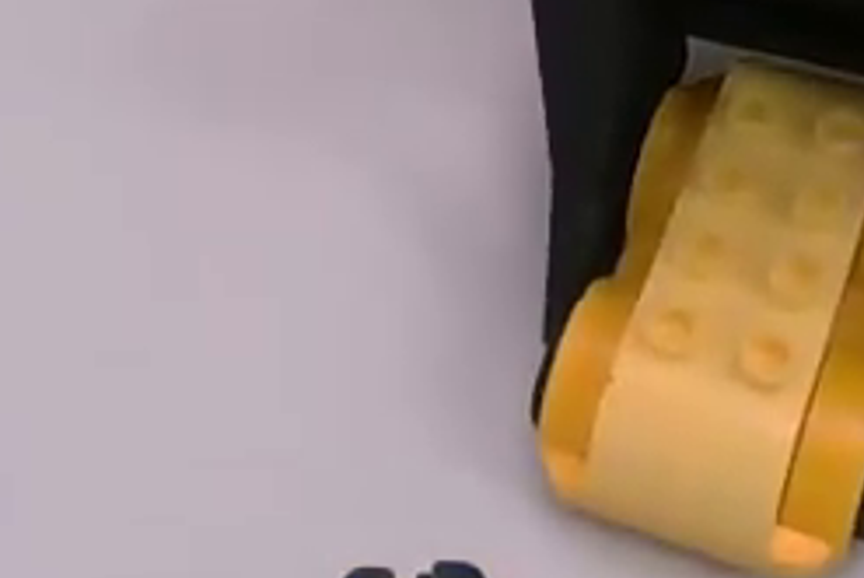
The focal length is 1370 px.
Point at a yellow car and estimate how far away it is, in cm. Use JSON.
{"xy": [736, 310], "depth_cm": 23.1}
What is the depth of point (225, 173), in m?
0.32
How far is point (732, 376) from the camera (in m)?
0.23
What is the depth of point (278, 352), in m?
0.29
